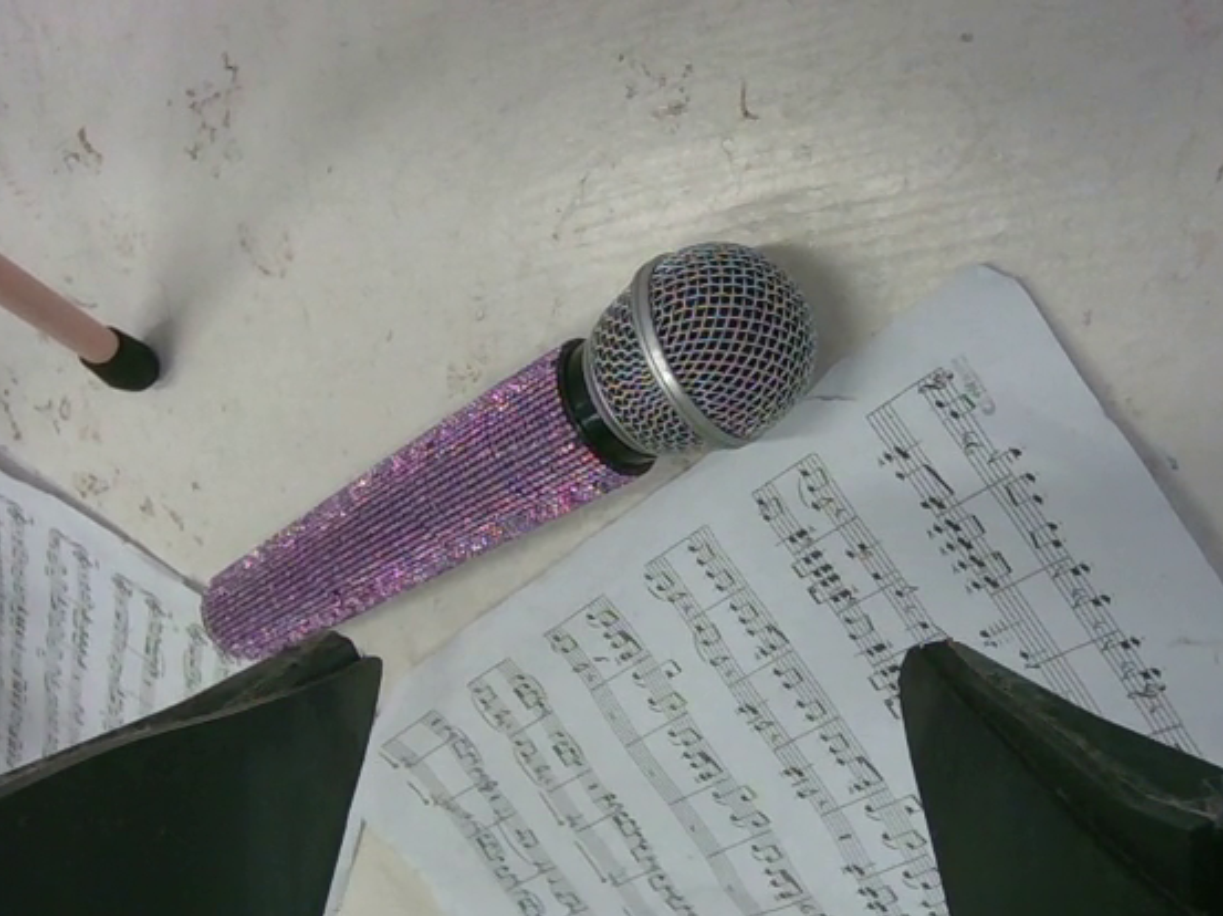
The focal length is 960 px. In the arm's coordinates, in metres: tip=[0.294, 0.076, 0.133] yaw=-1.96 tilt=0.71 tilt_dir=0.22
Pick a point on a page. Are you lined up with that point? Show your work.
Page: pixel (635, 790)
Going straight down, the gripper lands at: (848, 469)
Gap right in the picture ≈ -0.064 m
Gap up in the picture ≈ -0.117 m
Picture right, in the arm's axes = (cos(yaw), sin(yaw)) = (cos(-1.96), sin(-1.96)) = (-0.379, -0.925)
Picture up, in the arm's axes = (-sin(yaw), cos(yaw)) = (0.925, -0.379)
Move = gap right × picture right + gap up × picture up = -0.064 × (-0.379, -0.925) + (-0.117) × (0.925, -0.379) = (-0.084, 0.104) m
New position = tip + move = (0.294, 0.076) + (-0.084, 0.104) = (0.210, 0.180) m
Length of the move = √((-0.084)² + 0.104²) = 0.134 m
Lined up (within 0.02 m)? 0.134 ≥ 0.02, so no
